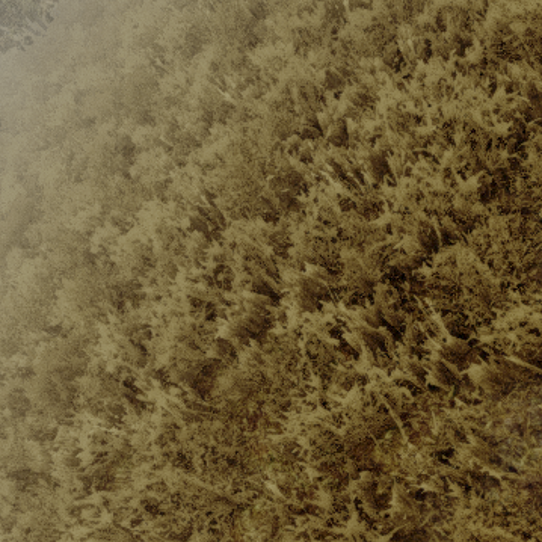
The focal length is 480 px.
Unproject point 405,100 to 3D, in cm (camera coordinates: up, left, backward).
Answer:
(131, -104, -422)

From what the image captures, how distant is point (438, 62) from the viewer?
418cm

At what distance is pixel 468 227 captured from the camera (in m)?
3.50

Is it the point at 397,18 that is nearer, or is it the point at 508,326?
the point at 508,326

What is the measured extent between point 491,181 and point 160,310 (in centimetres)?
288

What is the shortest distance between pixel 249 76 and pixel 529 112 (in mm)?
3474

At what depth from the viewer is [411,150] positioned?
406 cm

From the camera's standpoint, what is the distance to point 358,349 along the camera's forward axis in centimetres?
331

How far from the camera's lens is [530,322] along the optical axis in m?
2.65

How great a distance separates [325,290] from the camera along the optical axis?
13.4 feet

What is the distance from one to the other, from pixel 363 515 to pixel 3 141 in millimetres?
12333

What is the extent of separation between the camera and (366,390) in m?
2.78

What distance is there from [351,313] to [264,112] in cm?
275

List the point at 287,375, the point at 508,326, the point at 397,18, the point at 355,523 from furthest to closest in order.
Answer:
1. the point at 397,18
2. the point at 287,375
3. the point at 508,326
4. the point at 355,523

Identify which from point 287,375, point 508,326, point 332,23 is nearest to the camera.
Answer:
point 508,326

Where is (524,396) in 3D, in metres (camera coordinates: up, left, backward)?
(-0.71, -1.38, -2.76)

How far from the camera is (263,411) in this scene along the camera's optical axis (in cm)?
365

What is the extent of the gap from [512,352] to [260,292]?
2.19 m

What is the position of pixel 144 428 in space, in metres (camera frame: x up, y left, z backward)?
(-1.33, 1.07, -3.82)

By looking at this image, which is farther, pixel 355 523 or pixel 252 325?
pixel 252 325

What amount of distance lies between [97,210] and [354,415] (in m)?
4.79

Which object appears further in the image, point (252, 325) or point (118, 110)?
point (118, 110)

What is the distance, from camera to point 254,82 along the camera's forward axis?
240 inches
